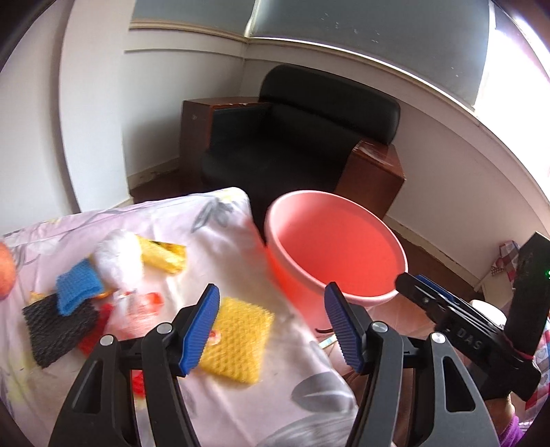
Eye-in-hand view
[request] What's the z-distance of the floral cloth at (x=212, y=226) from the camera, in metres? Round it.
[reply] Roughly 0.29 metres from the viewpoint.
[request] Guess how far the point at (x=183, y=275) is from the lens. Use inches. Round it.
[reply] The depth is 9 inches.
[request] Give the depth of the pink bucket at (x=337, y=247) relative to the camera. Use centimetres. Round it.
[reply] Around 41 centimetres.
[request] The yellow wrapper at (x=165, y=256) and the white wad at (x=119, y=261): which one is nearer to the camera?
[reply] The white wad is closest.
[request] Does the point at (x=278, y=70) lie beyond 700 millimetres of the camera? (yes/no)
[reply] yes
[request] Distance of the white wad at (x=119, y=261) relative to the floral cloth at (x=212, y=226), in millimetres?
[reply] ~145 millimetres
